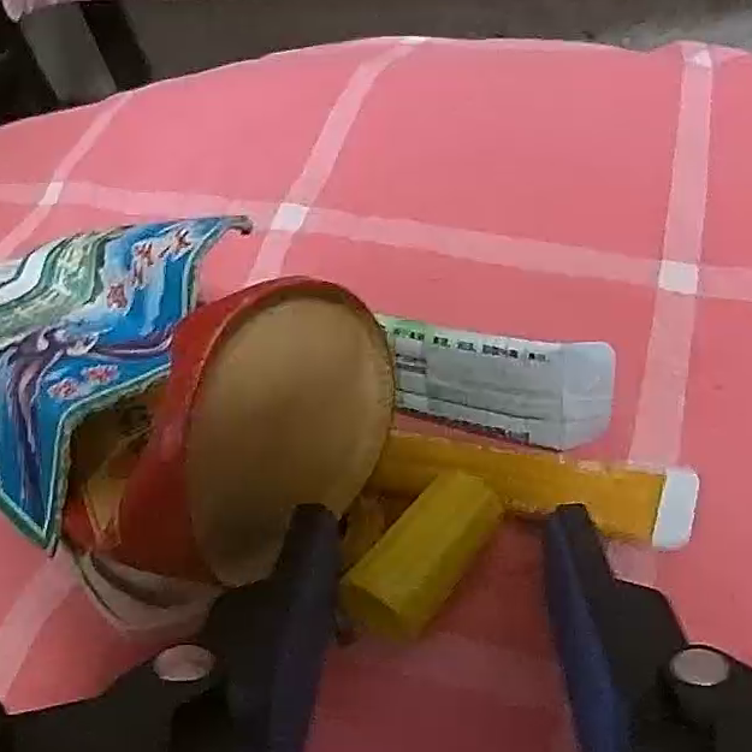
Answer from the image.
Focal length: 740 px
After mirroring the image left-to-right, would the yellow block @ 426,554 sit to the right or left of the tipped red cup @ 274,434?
left
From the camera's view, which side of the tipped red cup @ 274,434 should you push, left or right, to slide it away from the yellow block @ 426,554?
right
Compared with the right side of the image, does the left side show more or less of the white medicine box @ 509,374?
less
